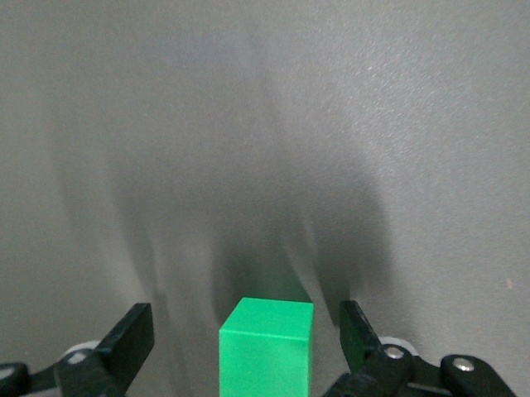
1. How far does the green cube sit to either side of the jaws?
1.0 cm right.
